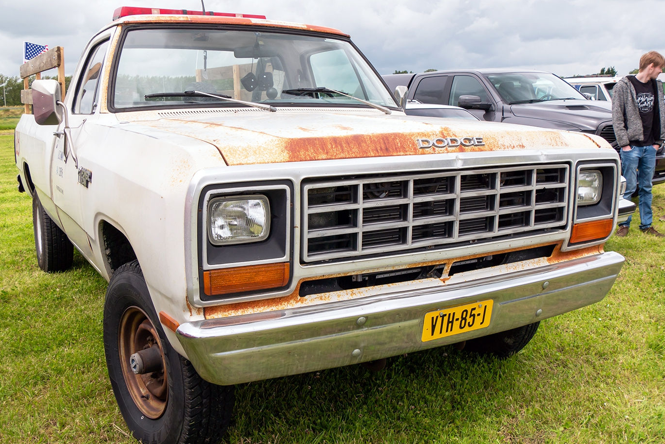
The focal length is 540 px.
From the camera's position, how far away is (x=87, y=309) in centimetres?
406

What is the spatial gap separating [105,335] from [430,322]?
1.55 m

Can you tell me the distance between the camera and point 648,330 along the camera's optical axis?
3690 millimetres

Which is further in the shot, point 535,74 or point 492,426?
point 535,74

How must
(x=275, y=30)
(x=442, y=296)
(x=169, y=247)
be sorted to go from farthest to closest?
(x=275, y=30) → (x=442, y=296) → (x=169, y=247)

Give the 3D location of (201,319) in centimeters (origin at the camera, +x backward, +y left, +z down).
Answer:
(-181, 44, 33)

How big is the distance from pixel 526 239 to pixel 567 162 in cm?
39

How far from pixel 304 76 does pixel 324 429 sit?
216 centimetres

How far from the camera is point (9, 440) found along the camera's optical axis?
2.51 meters

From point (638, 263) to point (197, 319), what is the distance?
187 inches

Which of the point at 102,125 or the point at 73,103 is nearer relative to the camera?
the point at 102,125

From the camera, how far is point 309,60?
11.8 feet

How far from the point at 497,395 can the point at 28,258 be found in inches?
192

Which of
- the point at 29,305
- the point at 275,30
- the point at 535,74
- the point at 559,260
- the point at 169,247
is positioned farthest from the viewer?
the point at 535,74

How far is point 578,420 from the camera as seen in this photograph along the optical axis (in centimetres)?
269

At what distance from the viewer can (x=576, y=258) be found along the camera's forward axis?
2615 mm

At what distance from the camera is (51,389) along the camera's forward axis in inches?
117

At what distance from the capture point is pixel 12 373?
3135 millimetres

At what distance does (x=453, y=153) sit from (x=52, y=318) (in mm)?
3245

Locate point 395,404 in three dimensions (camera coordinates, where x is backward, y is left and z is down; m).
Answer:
(-2.79, -0.33, 0.94)

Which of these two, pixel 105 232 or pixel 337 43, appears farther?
pixel 337 43

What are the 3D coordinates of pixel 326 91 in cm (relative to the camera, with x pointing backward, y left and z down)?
(-341, 4, -82)

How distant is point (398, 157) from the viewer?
6.72 ft
